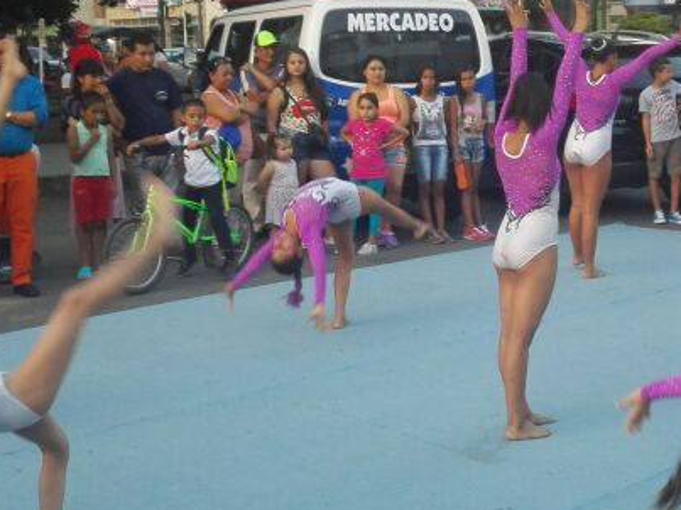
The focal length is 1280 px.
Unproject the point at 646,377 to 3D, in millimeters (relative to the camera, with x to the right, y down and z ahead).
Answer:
(1635, 657, 6806)

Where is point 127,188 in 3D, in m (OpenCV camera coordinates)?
(-1.73, -0.55, 10.71)

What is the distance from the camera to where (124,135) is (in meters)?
10.5

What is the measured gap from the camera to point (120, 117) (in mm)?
10359

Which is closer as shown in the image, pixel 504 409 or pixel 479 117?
pixel 504 409

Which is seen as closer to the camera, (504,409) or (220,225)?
(504,409)

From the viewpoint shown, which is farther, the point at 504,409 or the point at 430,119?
the point at 430,119

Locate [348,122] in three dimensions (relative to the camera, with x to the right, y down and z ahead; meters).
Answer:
(0.07, -1.12, 10.83)

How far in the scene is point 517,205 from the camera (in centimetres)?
588

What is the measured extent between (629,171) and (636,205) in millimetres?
1280

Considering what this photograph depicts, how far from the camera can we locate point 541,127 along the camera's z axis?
19.5 ft

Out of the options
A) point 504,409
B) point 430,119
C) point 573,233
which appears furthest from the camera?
point 430,119

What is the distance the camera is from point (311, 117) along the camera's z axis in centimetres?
1054

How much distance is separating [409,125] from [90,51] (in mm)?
2881

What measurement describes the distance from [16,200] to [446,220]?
13.9ft

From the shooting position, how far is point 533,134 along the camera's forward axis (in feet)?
19.5

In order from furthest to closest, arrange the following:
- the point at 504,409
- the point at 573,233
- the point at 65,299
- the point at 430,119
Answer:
the point at 430,119 → the point at 573,233 → the point at 504,409 → the point at 65,299

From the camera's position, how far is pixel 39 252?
38.0 ft

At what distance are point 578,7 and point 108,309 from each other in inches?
160

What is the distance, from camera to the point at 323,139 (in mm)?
10396

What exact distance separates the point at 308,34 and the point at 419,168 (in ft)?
5.09

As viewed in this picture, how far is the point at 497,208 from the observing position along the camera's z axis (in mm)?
13675

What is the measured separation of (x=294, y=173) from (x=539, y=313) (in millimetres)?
4332
